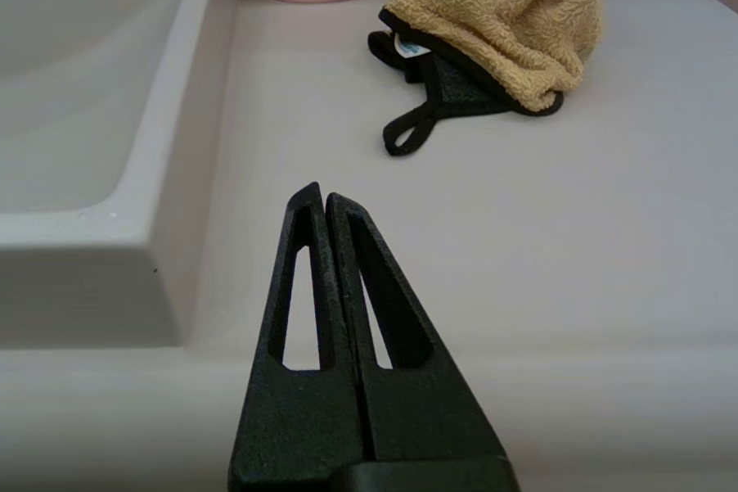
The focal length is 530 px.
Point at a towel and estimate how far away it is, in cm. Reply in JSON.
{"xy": [497, 6], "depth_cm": 29.2}
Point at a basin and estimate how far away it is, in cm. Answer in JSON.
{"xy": [20, 48], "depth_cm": 40.5}
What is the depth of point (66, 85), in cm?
39.1
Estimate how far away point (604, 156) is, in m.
0.283
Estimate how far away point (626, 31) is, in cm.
37.6
